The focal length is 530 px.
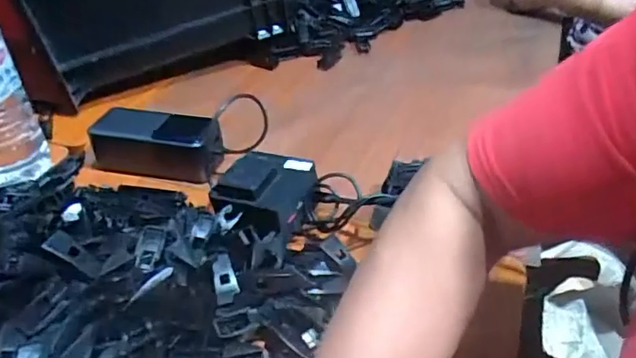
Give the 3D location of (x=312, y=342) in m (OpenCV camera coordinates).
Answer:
(-0.003, 0.121, 0.412)

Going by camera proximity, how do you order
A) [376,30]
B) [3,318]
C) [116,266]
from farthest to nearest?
1. [376,30]
2. [116,266]
3. [3,318]

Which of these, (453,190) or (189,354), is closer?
(453,190)

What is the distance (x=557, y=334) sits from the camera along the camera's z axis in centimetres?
54.5

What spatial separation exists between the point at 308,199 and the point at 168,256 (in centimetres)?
13.2

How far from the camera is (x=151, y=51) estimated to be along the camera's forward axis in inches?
28.09

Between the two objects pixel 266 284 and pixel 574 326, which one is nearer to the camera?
pixel 266 284

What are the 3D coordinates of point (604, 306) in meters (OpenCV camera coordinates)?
(0.330, 0.147, 0.603)

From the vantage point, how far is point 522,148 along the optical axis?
0.279 meters

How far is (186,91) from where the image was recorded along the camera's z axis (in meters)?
0.736

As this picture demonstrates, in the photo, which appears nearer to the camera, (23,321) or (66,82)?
(23,321)

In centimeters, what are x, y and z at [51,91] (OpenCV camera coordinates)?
(-33.3, -11.2, 69.4)

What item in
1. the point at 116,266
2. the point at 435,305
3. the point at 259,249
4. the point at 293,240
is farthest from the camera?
the point at 293,240

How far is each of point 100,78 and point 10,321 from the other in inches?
16.32

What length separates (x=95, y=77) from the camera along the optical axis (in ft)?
2.294

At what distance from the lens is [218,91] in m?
0.747

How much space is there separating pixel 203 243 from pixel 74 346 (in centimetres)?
11.0

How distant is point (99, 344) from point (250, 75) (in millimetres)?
464

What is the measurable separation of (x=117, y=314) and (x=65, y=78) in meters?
0.396

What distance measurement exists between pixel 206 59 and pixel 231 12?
0.251 ft

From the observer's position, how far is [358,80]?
2.465 ft

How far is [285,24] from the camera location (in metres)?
0.779

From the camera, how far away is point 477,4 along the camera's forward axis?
36.46 inches
